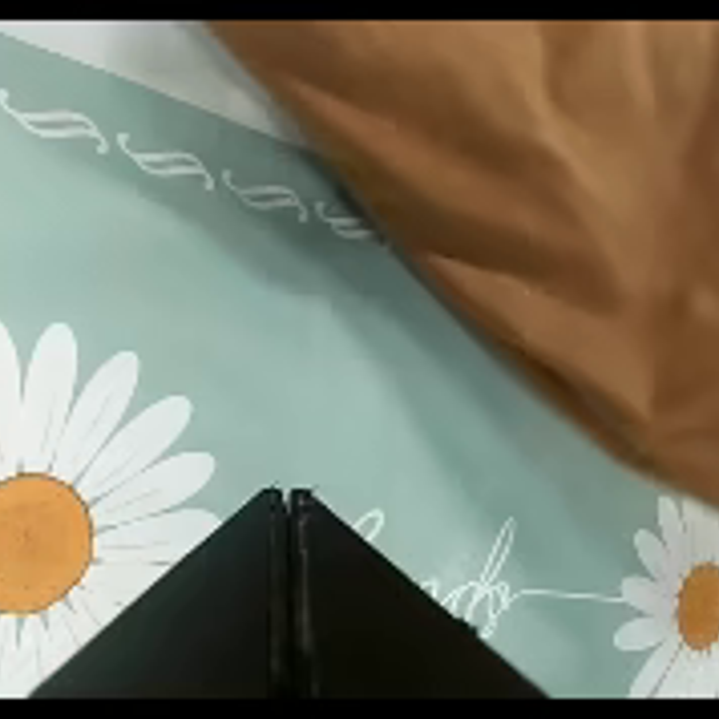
Question: The point at 349,167 vs the point at 62,490: is the first one farther from the camera?
Answer: yes

Question: The point at 405,434 vs the point at 94,579: is the first one farther from the camera?
Answer: yes

Question: The point at 111,349 vs the point at 304,236: is the first one farther from the camera?
Answer: no

Question: distance camera the point at 103,304
No need to be exact. Tell me briefly.
Answer: About 11 inches from the camera.

